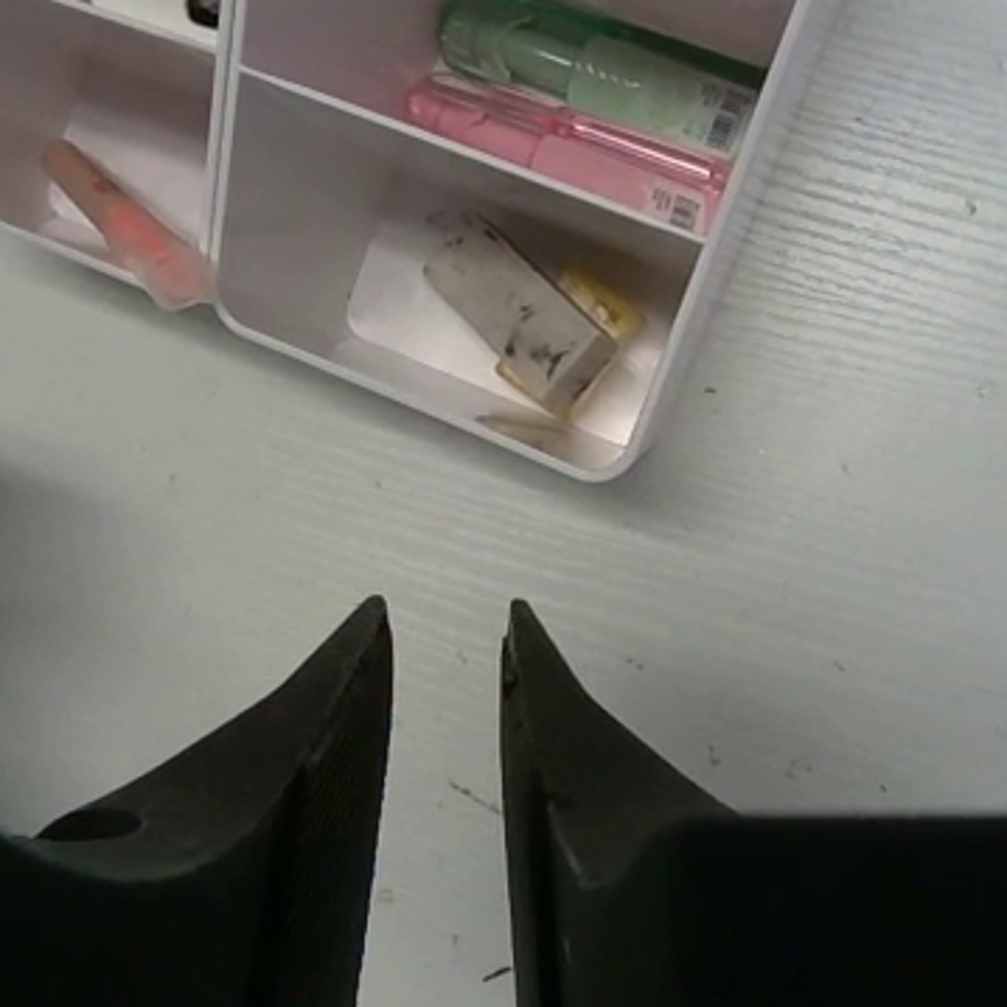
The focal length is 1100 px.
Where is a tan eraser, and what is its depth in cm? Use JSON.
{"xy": [531, 315], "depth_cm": 25.4}
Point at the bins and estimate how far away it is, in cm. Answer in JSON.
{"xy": [239, 178], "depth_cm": 21.7}
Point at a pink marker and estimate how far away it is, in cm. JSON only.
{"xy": [562, 144], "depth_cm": 25.7}
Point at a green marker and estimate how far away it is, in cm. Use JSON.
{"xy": [604, 71], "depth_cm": 25.9}
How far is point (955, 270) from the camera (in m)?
0.260
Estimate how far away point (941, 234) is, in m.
0.260
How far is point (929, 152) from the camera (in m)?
0.259
